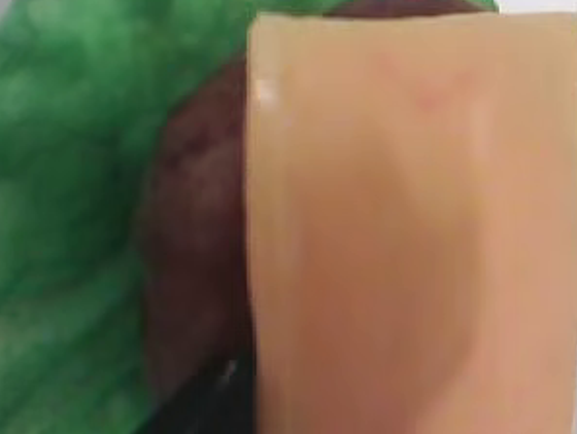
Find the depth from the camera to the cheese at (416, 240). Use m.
0.131 m.
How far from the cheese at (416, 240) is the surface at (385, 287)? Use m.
0.008 m.
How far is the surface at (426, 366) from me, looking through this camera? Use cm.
13.6 cm.
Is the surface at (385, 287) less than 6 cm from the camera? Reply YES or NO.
NO.
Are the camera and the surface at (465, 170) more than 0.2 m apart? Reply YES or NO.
NO.
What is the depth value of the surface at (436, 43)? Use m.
0.128 m.
